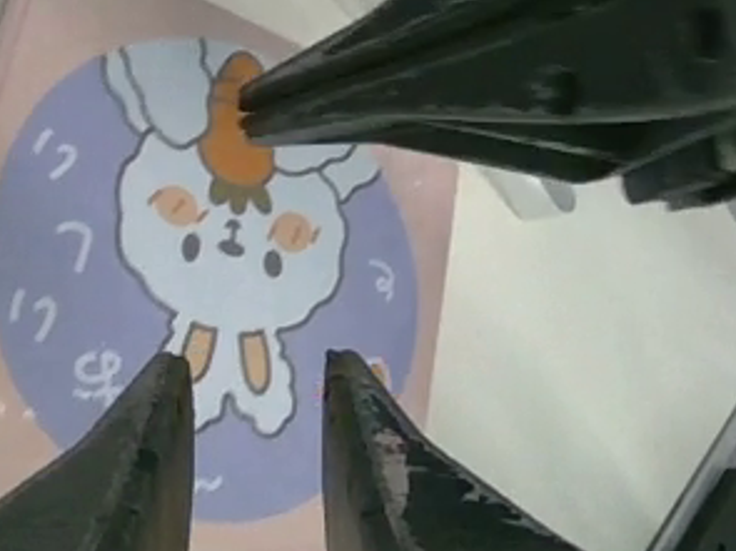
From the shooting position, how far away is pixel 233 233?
1.163ft

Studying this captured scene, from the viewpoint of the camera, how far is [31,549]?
8.0 cm

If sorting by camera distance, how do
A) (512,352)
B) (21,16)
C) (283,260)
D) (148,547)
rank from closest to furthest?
(148,547) → (21,16) → (283,260) → (512,352)

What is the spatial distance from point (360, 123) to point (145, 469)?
0.127 m

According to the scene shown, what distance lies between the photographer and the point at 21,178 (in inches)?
12.40

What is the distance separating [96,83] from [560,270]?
10.89 inches

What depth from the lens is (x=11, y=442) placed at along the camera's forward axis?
11.85 inches

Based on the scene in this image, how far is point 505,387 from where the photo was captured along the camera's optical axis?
1.642ft

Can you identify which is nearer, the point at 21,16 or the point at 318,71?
the point at 318,71

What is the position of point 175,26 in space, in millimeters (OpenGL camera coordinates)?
(-64, 83, -353)

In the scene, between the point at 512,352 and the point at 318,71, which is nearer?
the point at 318,71

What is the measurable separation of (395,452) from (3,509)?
0.120 feet

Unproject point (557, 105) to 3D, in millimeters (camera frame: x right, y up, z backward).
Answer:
(31, 29, -184)

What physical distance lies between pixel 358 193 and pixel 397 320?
0.047m

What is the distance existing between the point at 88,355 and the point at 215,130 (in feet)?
0.289

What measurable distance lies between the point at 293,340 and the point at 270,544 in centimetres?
6.6

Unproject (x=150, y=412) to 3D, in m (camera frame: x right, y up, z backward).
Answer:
(-0.023, -0.015, -0.114)

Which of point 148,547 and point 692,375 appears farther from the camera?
point 692,375

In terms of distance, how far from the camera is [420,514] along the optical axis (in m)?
0.090

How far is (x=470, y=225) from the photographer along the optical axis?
506mm

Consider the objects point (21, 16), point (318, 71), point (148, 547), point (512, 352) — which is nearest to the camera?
point (148, 547)

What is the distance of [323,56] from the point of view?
0.214 metres

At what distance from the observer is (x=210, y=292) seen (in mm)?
347
